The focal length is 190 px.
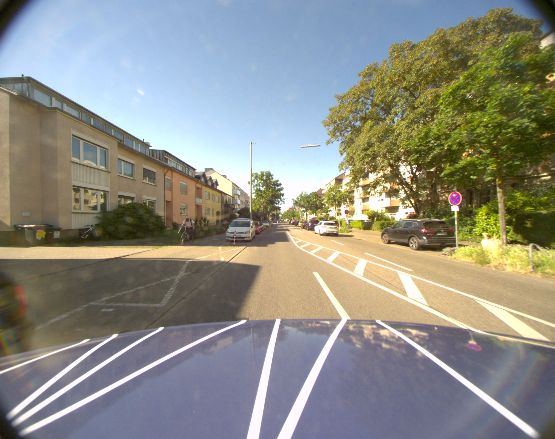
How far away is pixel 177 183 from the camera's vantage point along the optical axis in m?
25.7

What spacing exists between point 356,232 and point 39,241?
2657 cm

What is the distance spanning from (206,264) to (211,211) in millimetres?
33014

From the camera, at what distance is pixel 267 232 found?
24.4 m

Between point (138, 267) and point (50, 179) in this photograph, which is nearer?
point (138, 267)

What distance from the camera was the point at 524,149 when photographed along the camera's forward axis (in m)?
5.83

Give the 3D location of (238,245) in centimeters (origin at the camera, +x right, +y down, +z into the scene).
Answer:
(-258, 156, 1262)

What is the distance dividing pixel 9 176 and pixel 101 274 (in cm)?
998

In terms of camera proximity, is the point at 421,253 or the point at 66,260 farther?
the point at 421,253

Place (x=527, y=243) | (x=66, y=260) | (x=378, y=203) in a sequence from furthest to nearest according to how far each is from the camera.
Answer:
(x=378, y=203)
(x=527, y=243)
(x=66, y=260)

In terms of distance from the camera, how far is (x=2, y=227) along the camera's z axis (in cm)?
987

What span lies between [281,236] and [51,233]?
50.6 feet

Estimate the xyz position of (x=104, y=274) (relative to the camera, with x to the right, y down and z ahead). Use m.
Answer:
(-5.27, 1.59, 5.88)

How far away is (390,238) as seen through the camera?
11994 millimetres

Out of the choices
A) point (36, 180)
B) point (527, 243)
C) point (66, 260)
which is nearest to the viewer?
point (66, 260)

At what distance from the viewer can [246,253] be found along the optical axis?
9852mm

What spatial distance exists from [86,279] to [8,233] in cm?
955

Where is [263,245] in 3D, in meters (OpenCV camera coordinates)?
(-1.00, 1.56, 12.76)

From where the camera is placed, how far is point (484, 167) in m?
7.58

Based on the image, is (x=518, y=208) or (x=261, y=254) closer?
(x=261, y=254)

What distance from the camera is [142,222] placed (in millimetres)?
14810

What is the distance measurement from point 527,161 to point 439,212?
30.4 ft

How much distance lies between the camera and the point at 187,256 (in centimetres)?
887
